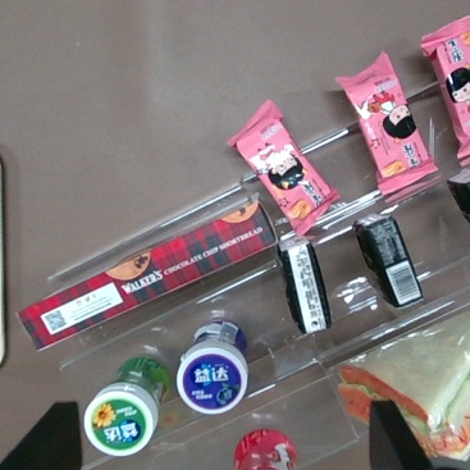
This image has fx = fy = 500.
How far must the arm move sideways so the gripper is aligned with the sandwich near [447, 383]? Answer: 12.7 cm right
Report the depth value at the sandwich near [447, 383]. Answer: About 31.1 cm
